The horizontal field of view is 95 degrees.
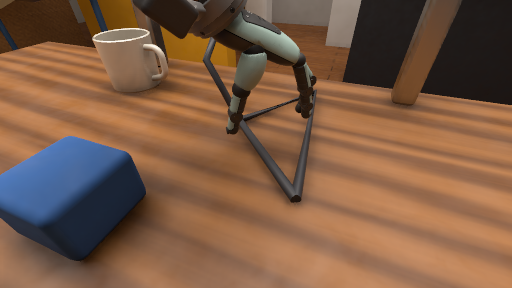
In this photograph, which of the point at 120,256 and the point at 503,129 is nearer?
the point at 120,256

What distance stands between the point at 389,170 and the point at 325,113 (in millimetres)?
134

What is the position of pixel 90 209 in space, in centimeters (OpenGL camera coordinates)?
(-12.8, -5.1, -18.1)

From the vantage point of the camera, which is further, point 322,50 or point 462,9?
point 322,50

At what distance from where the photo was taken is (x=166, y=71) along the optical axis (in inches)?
16.12

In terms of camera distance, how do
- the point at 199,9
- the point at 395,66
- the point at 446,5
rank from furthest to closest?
the point at 395,66, the point at 446,5, the point at 199,9

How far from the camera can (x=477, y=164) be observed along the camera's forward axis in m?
0.276

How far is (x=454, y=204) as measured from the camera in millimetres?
231

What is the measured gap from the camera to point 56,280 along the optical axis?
7.04 inches

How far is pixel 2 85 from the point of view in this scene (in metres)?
0.458

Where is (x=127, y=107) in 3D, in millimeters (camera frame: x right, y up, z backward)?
(-212, 60, -387)

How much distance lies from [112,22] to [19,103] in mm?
2587

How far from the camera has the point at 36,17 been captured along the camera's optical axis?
281.9cm

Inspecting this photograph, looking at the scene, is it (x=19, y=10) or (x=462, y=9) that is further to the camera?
(x=19, y=10)

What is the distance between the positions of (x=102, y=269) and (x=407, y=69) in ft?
1.441

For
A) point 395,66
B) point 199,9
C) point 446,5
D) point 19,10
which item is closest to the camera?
point 199,9

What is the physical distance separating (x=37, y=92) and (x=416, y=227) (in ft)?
2.018

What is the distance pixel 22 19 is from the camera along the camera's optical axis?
8.874 feet

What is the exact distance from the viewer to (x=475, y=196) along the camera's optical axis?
0.239 m

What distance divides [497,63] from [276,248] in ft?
6.765

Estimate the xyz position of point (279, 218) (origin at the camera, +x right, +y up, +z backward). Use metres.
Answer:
(0.022, -0.070, -0.220)

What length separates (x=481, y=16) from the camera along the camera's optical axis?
1379mm

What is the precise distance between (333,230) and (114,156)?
20.2cm
